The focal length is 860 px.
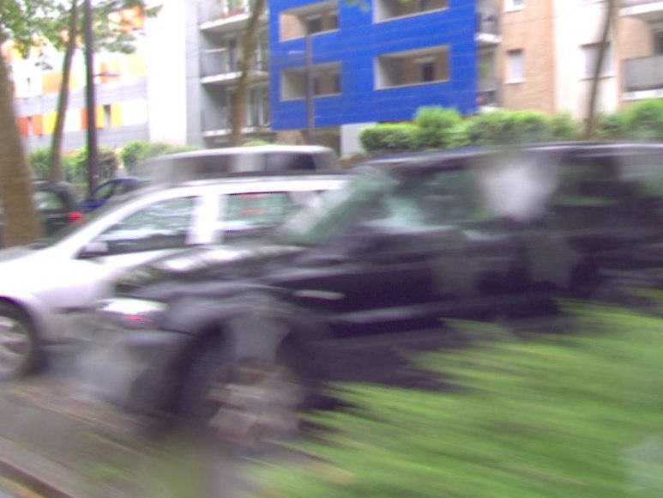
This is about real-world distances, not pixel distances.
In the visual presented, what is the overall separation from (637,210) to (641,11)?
25.9m

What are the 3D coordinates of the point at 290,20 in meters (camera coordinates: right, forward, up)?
(-1.91, 42.59, 11.06)

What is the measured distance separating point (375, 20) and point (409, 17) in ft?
6.79

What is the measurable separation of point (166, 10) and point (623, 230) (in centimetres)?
5169

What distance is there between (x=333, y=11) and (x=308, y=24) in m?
1.81

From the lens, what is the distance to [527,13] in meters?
31.6

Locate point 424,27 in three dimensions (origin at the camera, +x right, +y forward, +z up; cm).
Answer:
(382, 3367, 861)

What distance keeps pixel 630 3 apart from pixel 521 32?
16.1ft

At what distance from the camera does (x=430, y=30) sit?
34445 millimetres

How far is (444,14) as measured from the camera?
32.8 meters

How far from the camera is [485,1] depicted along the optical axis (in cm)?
3261

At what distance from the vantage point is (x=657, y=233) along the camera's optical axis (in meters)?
5.18

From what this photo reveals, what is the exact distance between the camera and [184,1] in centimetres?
5422

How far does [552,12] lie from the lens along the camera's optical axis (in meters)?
31.2

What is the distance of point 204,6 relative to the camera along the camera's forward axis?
45.5 meters

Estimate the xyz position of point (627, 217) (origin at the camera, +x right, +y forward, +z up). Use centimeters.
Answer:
(183, 507, 18)

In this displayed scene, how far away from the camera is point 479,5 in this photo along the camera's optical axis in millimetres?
31846
